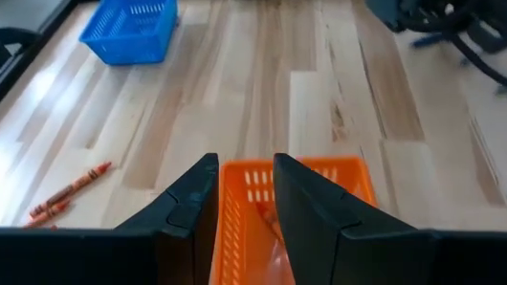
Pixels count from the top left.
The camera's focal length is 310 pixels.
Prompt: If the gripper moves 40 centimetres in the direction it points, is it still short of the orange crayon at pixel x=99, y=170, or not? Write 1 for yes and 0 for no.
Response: 0

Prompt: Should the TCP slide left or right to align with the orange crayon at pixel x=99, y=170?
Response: left

